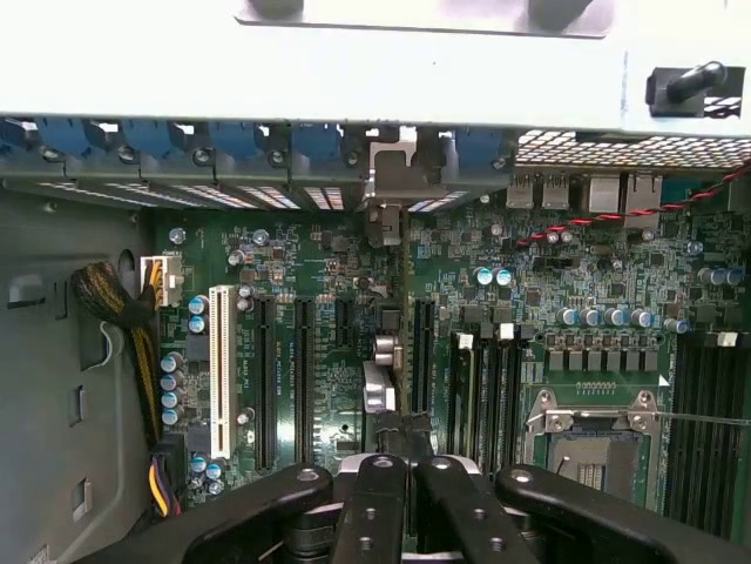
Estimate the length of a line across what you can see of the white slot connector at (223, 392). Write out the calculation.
Real span ≈ 8.6 cm
Endpoints: (222, 286), (224, 457)
Apparent span = √((224 − 222)² + (457 − 286)²) = 171 px
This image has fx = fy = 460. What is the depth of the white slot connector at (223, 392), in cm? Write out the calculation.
Depth = focal length × real span / apparent span = 460 × 8.6 / 171 = 23.1 cm
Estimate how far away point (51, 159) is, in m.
0.123
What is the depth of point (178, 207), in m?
0.220
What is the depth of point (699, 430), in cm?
25.3
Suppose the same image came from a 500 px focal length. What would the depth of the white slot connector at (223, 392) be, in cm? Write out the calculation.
Depth = focal length × real span / apparent span = 500 × 8.6 / 171 = 25.1 cm
